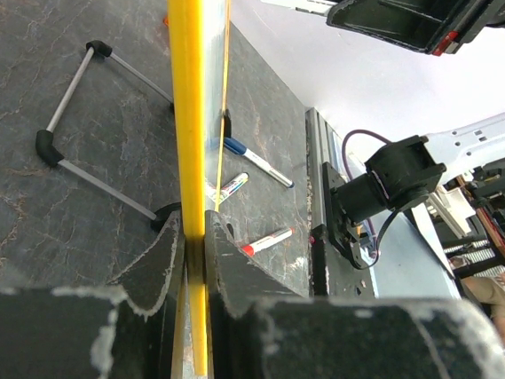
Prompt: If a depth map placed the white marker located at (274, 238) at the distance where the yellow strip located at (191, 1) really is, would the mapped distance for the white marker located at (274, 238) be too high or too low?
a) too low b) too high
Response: a

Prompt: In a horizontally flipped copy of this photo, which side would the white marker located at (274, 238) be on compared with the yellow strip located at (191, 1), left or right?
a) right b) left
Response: b

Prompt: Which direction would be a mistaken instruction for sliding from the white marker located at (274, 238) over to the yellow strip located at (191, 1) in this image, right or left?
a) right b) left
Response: a

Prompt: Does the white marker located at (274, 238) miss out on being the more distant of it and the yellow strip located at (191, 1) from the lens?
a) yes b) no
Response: b

